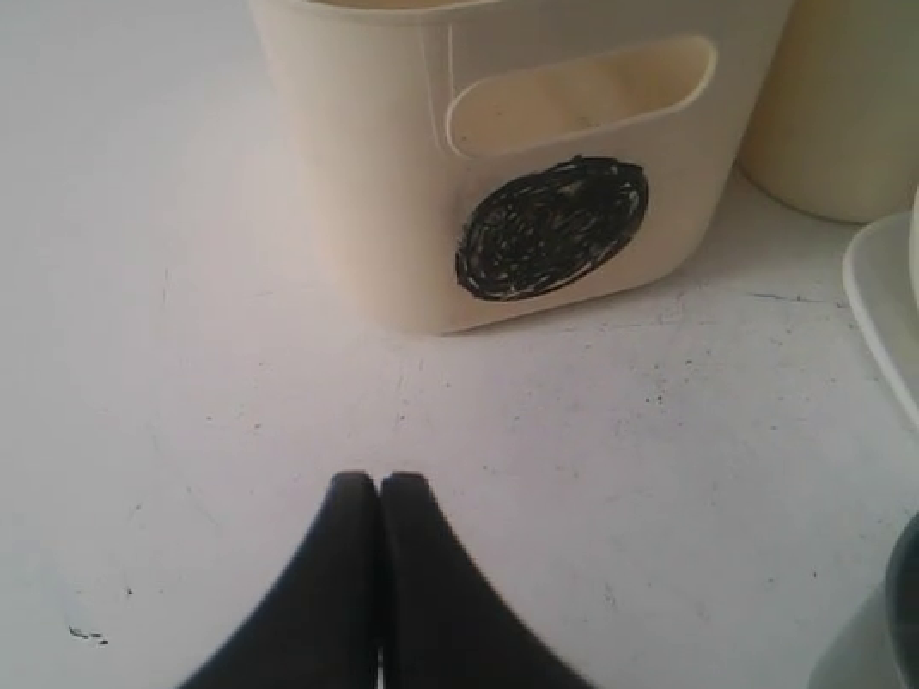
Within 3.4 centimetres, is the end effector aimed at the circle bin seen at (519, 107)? no
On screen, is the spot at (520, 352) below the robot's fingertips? no
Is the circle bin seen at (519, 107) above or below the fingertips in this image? above
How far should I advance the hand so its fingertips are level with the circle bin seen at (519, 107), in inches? 12.6
